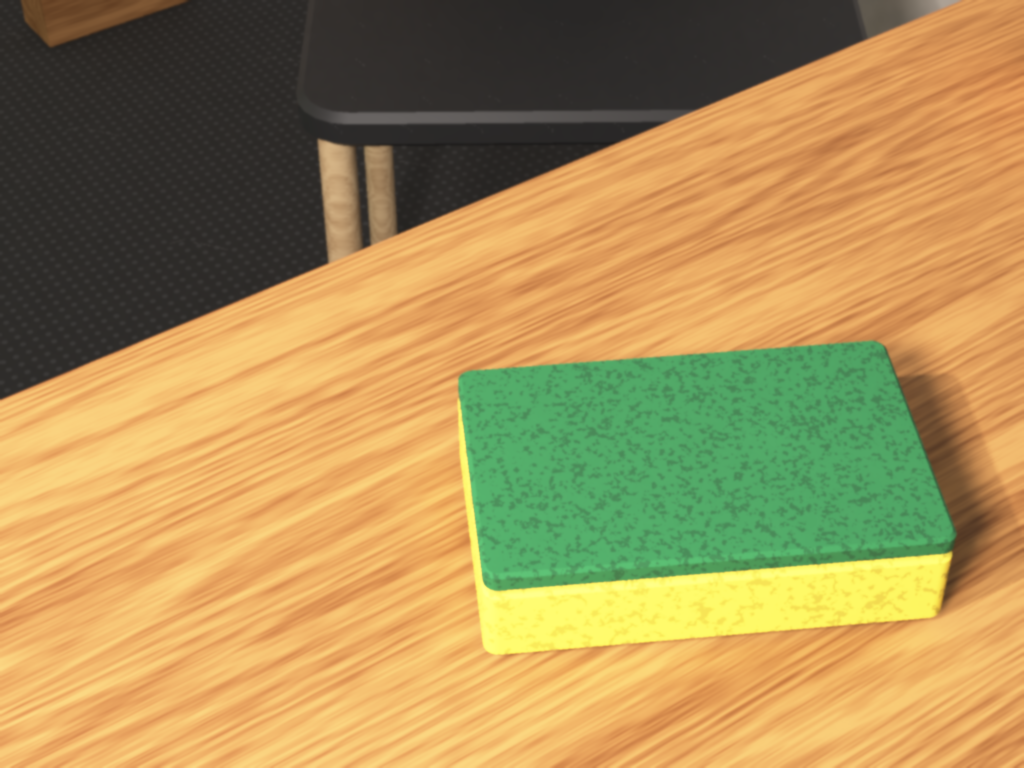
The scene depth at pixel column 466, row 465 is 478 mm.
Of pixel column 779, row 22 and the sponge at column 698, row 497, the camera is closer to the sponge at column 698, row 497.
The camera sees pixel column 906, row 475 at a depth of 463 mm.
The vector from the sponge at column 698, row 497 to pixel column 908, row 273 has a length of 143 mm.
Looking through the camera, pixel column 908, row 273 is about 567 mm away.
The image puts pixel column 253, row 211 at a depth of 2099 mm.
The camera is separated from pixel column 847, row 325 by 550 mm.
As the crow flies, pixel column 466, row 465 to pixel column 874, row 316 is 142 mm.
